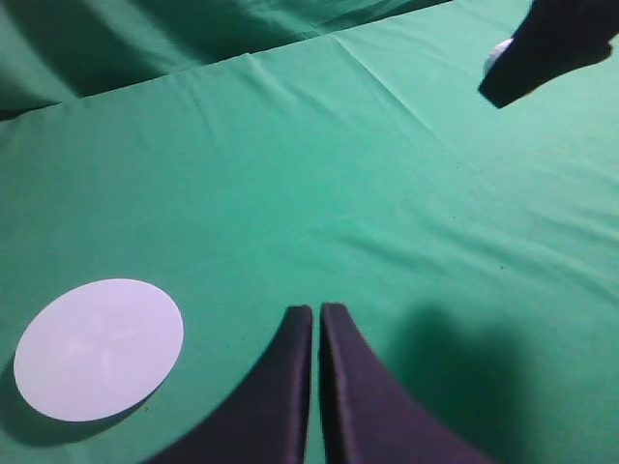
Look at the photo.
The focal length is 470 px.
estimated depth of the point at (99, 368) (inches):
13.7
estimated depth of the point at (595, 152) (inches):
18.9
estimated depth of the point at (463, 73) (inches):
24.0
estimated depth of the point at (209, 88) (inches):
25.0
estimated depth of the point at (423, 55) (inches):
25.7
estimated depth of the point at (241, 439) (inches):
2.6
